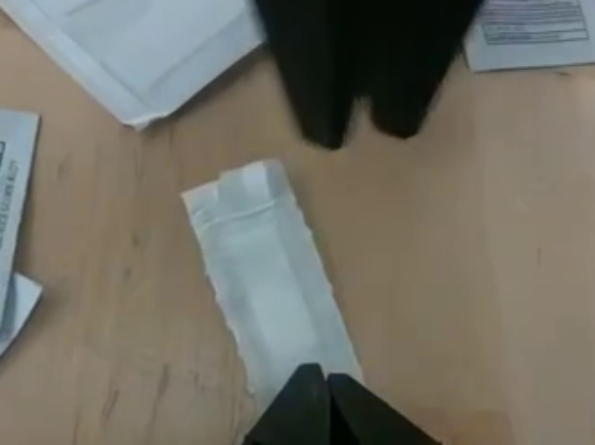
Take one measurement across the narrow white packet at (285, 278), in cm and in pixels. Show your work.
True span ≈ 2.3 cm
Edge pixels: (218, 302), (323, 265)
Apparent span = √((323 − 218)² + (302 − 265)²) = 111 px
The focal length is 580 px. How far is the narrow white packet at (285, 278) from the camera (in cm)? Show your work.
Distance from the camera = focal length × true span / apparent span = 580 × 2.3 / 111 = 12.0 cm
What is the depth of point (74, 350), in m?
0.105
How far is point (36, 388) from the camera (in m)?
0.101
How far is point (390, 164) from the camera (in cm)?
13.3
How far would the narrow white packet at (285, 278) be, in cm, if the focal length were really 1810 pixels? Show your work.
Distance from the camera = focal length × true span / apparent span = 1810 × 2.3 / 111 = 37.5 cm
